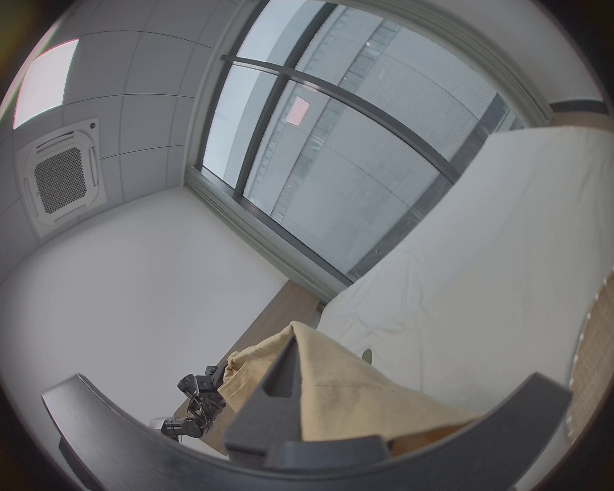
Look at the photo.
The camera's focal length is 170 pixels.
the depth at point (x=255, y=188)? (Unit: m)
1.85 meters
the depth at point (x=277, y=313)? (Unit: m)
1.39 meters
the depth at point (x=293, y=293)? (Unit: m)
1.62 meters
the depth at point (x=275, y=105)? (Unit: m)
1.31 meters
